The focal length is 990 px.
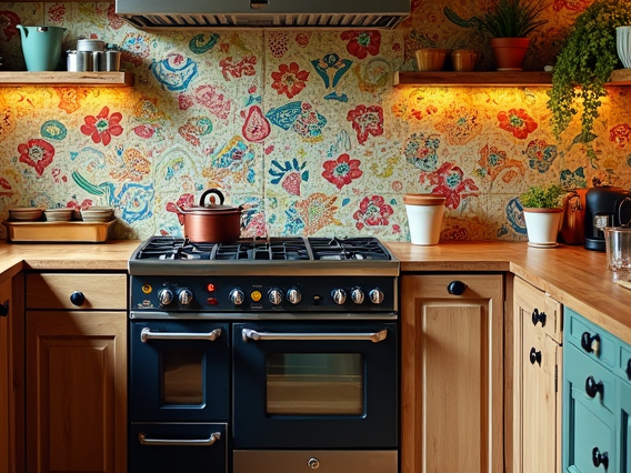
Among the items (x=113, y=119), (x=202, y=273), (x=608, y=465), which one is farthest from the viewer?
(x=113, y=119)

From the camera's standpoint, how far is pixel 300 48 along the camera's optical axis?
4004 mm

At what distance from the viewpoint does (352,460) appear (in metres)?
3.50

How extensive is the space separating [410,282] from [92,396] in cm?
118

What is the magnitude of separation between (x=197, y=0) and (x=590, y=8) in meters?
1.41

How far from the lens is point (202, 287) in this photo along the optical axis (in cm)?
340

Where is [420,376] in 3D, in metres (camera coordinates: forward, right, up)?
(3.53, 0.36, -0.49)

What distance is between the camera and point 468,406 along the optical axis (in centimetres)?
355

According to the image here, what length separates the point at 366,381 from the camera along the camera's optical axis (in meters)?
3.48

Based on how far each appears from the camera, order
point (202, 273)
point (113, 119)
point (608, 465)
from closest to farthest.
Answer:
point (608, 465) < point (202, 273) < point (113, 119)

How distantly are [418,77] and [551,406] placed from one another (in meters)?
1.38

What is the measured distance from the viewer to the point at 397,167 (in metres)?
4.08

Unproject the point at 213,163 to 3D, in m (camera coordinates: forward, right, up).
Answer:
(4.04, -0.42, 0.30)

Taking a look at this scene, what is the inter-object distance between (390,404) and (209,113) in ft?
4.54

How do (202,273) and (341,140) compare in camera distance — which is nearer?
(202,273)

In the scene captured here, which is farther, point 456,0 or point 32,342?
point 456,0

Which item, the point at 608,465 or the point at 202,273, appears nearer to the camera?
the point at 608,465

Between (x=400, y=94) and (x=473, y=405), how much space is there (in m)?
1.29

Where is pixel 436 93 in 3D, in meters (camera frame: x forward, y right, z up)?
(4.07, 0.49, 0.58)

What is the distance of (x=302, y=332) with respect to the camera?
135 inches

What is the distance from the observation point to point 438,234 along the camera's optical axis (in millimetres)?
3921

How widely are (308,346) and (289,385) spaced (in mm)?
156

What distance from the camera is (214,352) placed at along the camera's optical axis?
3434mm
